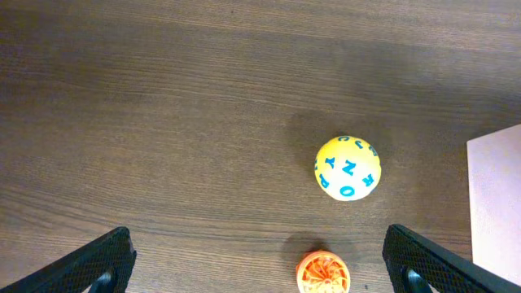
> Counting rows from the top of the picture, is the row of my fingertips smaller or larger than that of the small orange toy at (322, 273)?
smaller
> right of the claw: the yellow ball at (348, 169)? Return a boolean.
true
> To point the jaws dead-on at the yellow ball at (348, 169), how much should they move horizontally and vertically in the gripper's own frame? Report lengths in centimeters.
8.1 centimeters right, 5.4 centimeters down
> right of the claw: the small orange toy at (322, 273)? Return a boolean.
true
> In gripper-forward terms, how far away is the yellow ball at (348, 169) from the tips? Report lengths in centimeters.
about 14.0 centimeters
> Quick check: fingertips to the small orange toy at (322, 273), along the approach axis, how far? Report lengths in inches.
about 4.2 inches
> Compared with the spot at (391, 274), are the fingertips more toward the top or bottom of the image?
top
